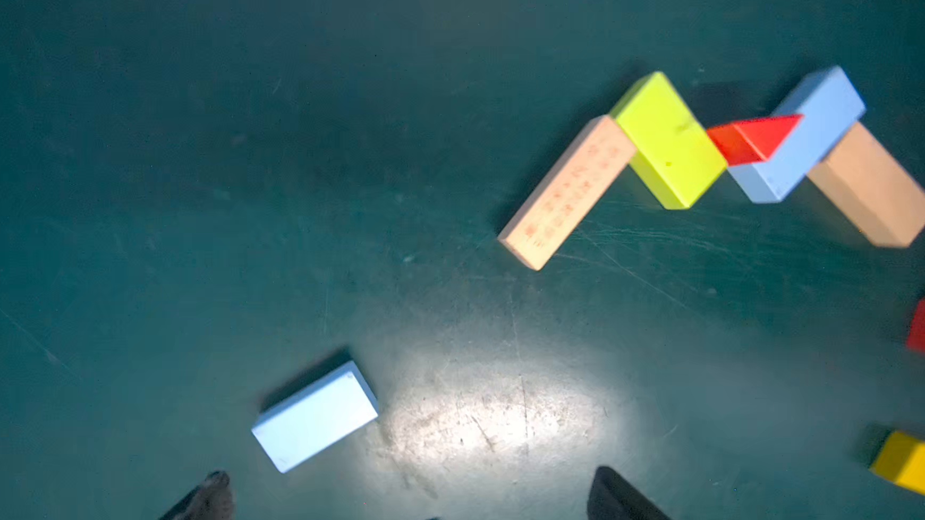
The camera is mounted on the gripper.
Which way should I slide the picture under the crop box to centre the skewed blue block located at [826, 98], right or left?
Left.
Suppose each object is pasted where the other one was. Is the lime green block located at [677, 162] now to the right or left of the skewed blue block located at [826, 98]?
Right.
